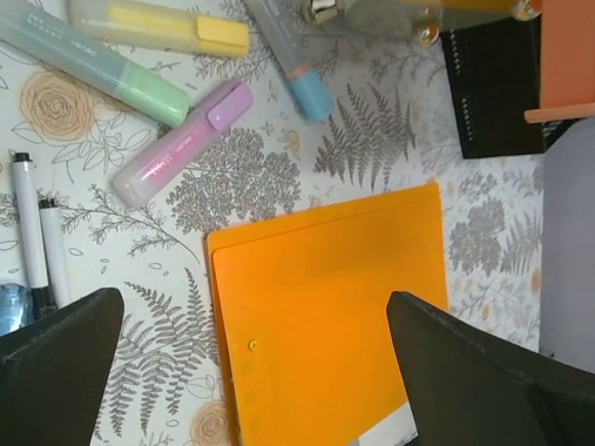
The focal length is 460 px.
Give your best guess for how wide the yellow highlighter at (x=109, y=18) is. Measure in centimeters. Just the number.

2.4

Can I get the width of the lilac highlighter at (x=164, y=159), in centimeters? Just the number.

2.1

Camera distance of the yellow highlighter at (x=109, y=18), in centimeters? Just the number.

25.7

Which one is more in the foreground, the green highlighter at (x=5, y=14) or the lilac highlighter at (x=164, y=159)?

green highlighter

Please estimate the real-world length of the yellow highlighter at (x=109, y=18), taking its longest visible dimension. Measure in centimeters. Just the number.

11.4

